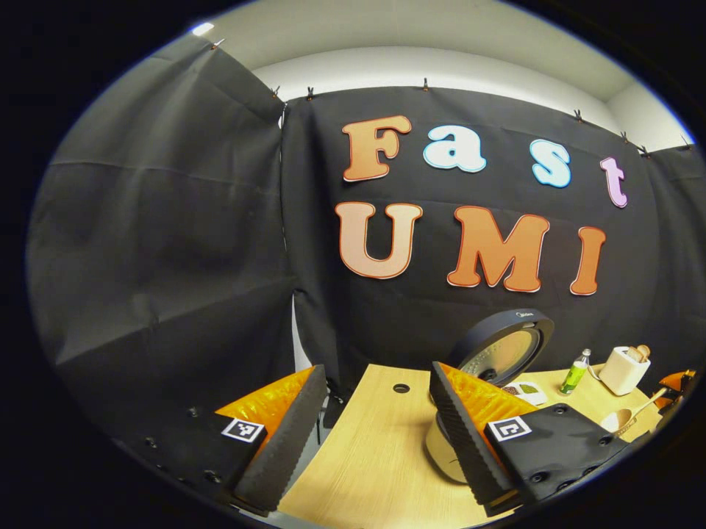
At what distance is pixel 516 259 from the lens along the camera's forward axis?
2.220ft

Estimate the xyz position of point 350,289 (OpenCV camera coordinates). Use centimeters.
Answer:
(-1.1, 12.0, 96.9)

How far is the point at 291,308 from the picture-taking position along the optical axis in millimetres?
1010

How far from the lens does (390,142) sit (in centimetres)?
78.3

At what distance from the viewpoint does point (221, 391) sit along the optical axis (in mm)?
543

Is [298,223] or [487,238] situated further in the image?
[298,223]

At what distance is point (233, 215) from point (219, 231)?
0.297 feet

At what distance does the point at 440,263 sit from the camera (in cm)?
78.0

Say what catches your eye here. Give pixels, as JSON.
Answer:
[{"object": "chopstick holder", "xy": [622, 369]}, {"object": "wooden spoon", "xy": [627, 417]}, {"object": "rice cooker", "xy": [443, 455]}]

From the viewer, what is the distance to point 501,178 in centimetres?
66.5

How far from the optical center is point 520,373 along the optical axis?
1.208ft

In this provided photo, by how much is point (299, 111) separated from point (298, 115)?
0.108ft

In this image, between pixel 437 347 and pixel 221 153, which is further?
pixel 437 347

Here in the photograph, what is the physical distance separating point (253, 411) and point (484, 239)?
0.82 m

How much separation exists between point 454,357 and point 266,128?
1096 mm

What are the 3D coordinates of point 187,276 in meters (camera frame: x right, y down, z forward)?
(-0.425, 0.033, 0.494)

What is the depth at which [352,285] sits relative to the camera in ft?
3.14

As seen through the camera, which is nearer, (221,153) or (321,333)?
(221,153)
